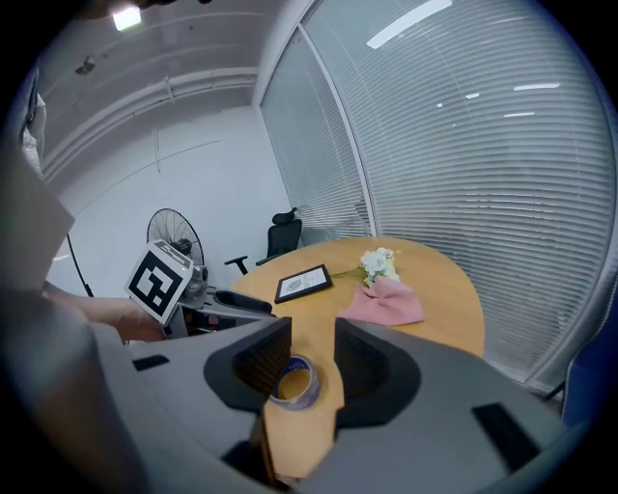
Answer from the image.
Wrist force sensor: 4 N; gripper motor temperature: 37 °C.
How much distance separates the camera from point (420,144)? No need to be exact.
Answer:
422 mm
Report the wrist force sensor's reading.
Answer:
The wrist force sensor reads 4 N.
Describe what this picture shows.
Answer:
A fisheye view past a gripper's dark jaws shows a wooden table with a roll of tape, a black-framed picture, white flowers and a pink cloth, in a room with large windows covered by blinds.
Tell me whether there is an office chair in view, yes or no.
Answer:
Yes, there is a black office chair in the background.
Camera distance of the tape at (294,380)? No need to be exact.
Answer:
209 mm
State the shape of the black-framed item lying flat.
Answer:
It is rectangular.
